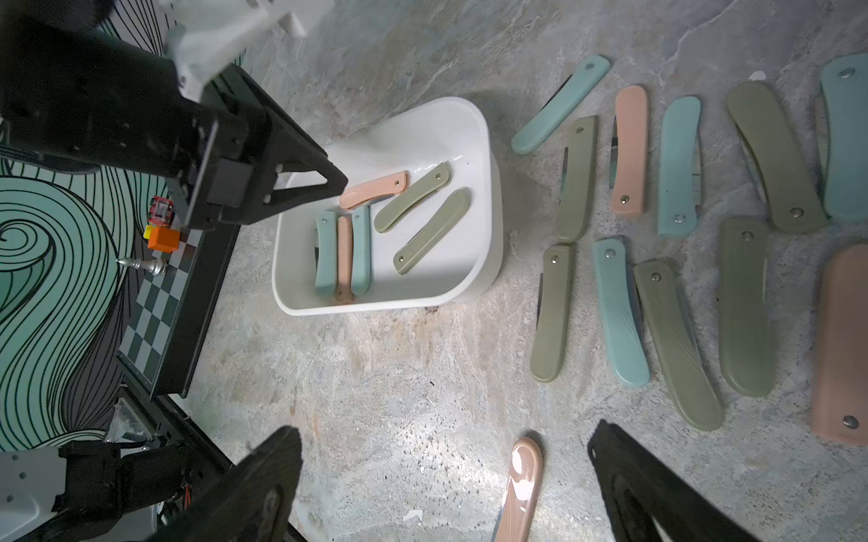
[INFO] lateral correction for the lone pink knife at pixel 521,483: right
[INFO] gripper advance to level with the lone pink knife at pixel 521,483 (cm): 7.2
